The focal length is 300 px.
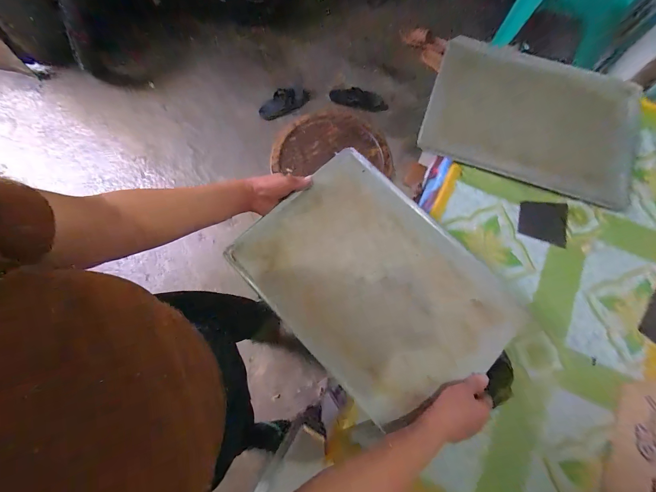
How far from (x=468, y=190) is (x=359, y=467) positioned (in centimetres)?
55.5

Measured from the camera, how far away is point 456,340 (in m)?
0.51

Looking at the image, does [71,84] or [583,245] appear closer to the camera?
[583,245]

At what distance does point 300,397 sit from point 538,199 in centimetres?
103.4

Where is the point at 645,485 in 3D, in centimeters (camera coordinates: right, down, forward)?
(47.4, 35.8, 45.2)

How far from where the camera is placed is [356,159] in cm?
59.4

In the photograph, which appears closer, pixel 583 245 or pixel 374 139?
pixel 583 245

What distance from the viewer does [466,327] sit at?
20.38 inches

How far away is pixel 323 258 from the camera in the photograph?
54.7 cm

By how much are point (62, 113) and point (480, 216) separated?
198.5 cm

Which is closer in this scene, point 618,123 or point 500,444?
point 500,444

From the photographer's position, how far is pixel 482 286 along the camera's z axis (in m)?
0.55

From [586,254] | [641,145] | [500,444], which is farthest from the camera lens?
[641,145]

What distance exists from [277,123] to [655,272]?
5.084ft

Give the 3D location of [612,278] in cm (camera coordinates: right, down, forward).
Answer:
(57.0, 6.5, 60.6)

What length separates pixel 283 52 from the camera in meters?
1.52

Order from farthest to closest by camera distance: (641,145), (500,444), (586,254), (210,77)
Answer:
(210,77) → (641,145) → (586,254) → (500,444)

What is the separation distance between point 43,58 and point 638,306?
8.092 feet

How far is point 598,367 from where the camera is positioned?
1.849 feet

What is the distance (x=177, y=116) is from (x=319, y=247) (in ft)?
4.70

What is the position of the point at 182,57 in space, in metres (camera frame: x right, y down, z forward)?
(-0.727, -0.945, 1.514)

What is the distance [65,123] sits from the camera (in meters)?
1.52

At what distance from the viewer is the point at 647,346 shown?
57.5 cm
